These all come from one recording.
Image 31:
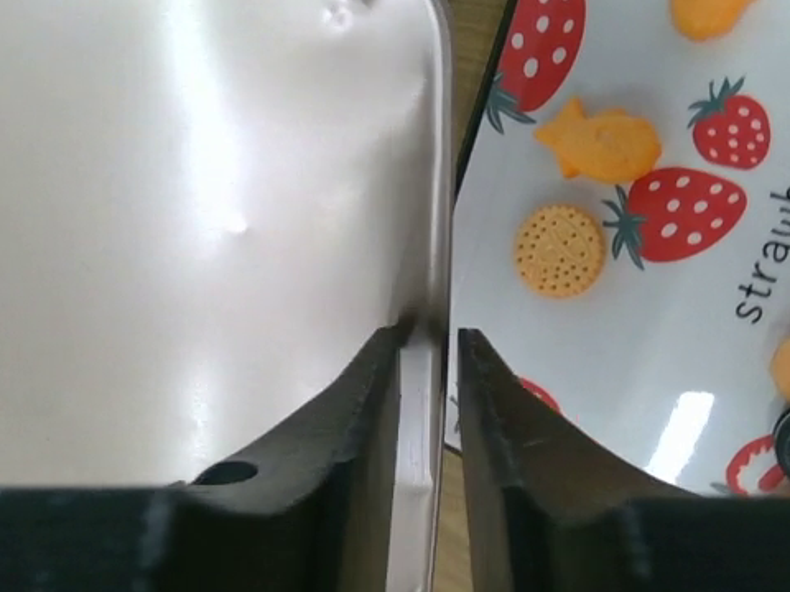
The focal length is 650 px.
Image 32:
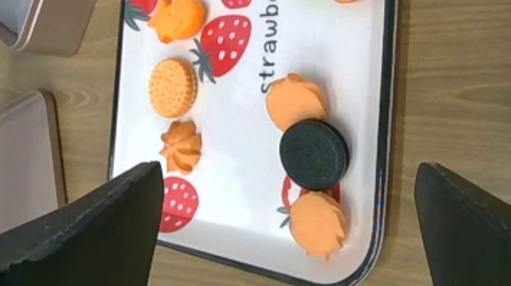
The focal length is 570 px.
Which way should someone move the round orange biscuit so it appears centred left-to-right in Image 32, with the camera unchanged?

right

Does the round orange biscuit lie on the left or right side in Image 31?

right

